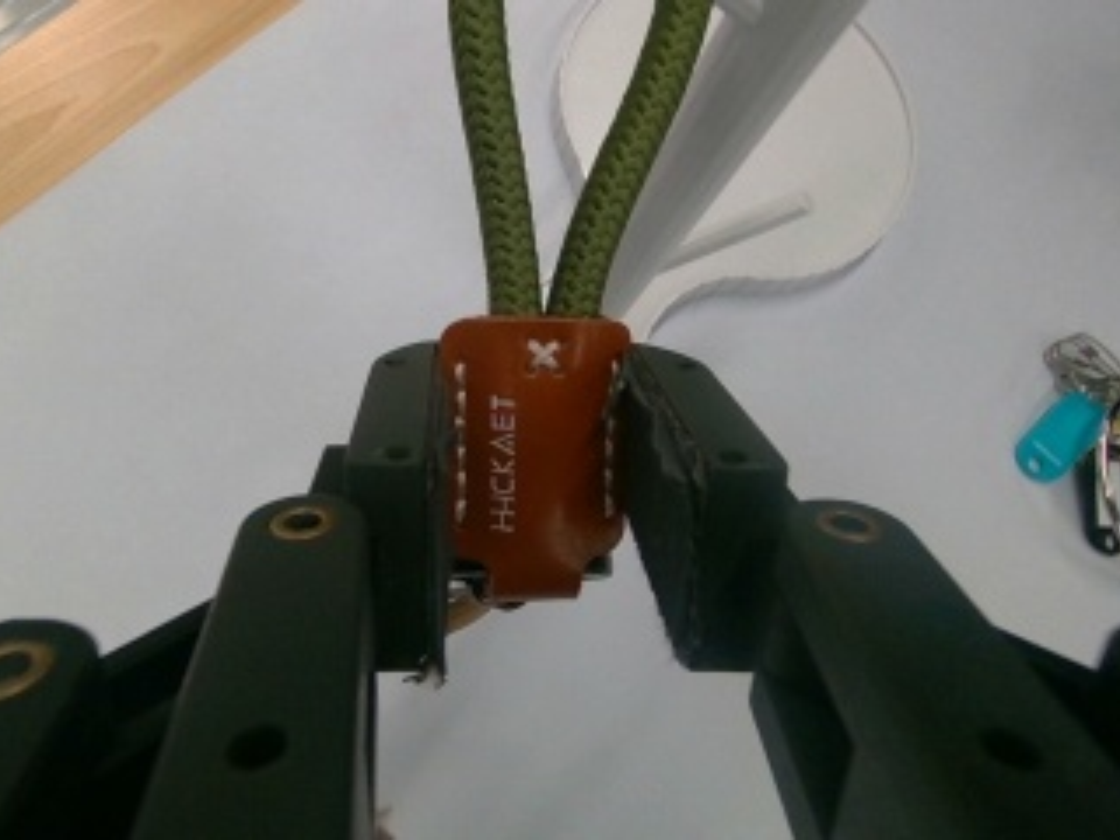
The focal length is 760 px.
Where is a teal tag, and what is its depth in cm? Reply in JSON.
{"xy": [1062, 435], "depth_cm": 32.7}
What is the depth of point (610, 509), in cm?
10.3
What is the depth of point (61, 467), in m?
0.279
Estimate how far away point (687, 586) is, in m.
0.081
